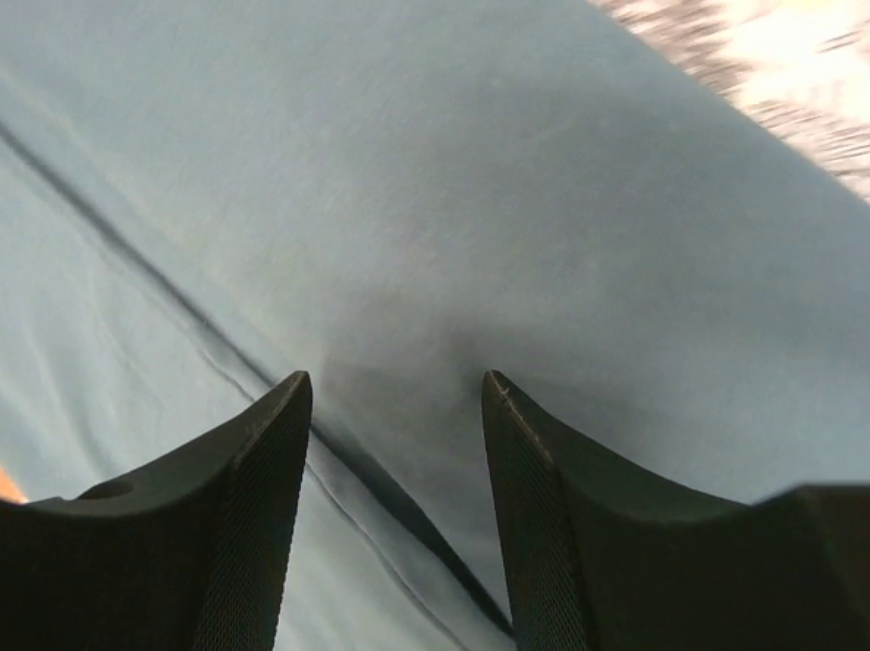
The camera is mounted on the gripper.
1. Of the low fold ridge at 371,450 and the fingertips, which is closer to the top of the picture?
The fingertips.
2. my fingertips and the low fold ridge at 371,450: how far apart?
Approximately 3.3 cm.
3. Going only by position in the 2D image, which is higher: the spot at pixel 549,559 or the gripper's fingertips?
The gripper's fingertips.
